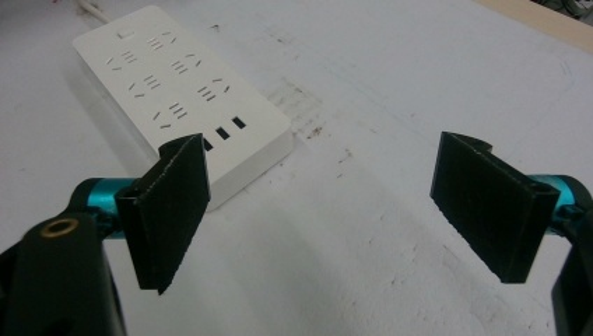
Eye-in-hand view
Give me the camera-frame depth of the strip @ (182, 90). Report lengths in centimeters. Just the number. 23.5
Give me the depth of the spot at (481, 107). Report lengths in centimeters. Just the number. 25.7
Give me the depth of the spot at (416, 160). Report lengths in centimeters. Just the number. 23.0
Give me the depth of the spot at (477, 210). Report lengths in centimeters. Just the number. 8.8
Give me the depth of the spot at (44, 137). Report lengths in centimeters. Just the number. 25.1
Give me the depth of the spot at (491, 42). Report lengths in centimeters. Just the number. 30.2
